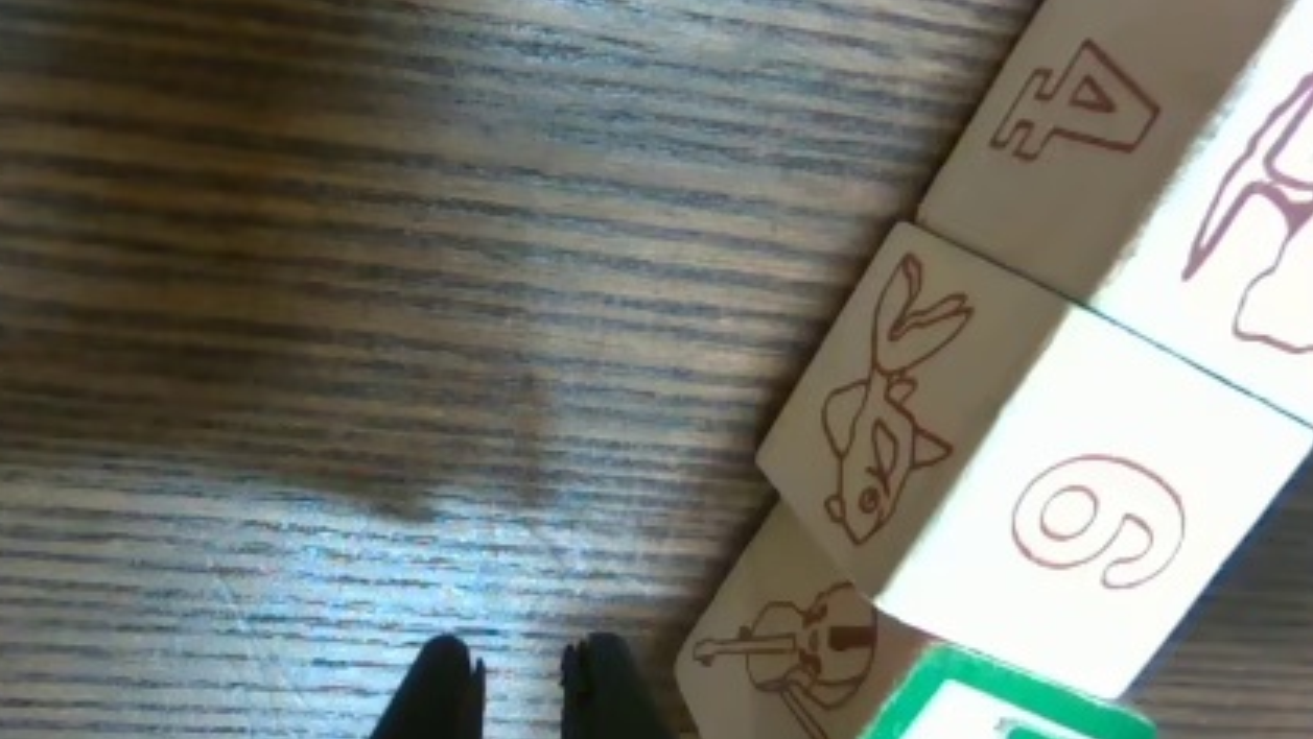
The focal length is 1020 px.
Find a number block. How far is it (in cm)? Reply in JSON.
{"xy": [1226, 170], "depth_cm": 7.7}
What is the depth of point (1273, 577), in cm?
13.2
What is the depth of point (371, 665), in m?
0.117
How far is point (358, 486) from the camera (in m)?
0.109
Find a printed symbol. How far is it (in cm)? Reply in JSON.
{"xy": [885, 449], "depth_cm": 9.3}
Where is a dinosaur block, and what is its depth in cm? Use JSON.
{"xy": [1023, 471], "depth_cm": 8.4}
